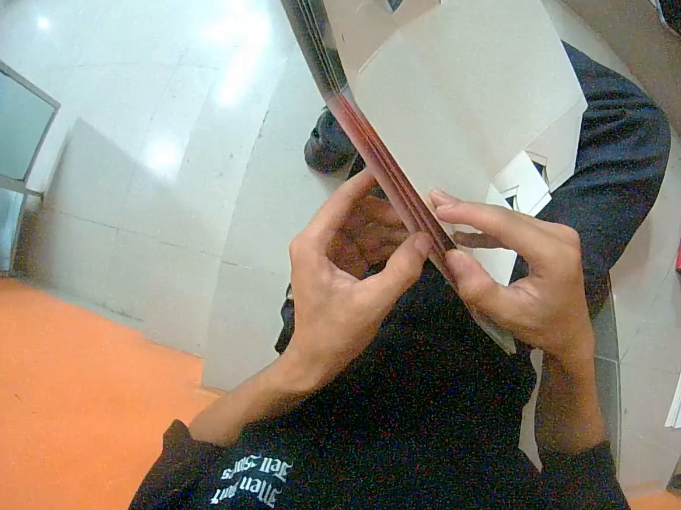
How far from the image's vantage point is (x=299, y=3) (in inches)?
5.05

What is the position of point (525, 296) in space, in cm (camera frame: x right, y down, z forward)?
(10.6, 2.3, 18.5)

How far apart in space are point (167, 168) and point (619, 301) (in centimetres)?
117.4

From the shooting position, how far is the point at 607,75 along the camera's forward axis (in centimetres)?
32.6

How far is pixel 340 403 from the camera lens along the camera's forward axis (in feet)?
0.769

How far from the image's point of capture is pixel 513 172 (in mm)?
337

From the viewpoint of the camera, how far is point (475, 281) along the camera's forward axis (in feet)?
0.619

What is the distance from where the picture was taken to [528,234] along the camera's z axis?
0.571 feet

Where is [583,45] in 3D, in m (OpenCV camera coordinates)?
(0.401, -0.388, 0.440)

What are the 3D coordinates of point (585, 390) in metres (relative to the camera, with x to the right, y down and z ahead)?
(0.187, 0.104, 0.214)

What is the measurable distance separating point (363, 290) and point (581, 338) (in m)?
0.149

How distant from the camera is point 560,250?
16.6 cm

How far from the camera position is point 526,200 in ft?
1.139

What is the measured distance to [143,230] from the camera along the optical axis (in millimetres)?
1015
